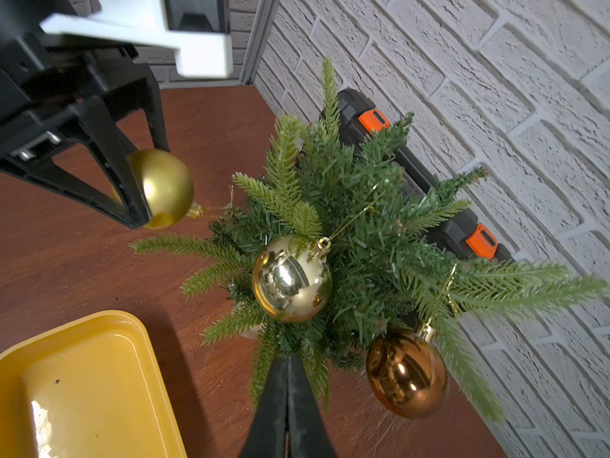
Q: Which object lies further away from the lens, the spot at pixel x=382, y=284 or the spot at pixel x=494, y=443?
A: the spot at pixel x=494, y=443
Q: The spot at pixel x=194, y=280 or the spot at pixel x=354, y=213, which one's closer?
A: the spot at pixel x=354, y=213
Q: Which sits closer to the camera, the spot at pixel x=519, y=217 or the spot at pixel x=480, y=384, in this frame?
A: the spot at pixel x=480, y=384
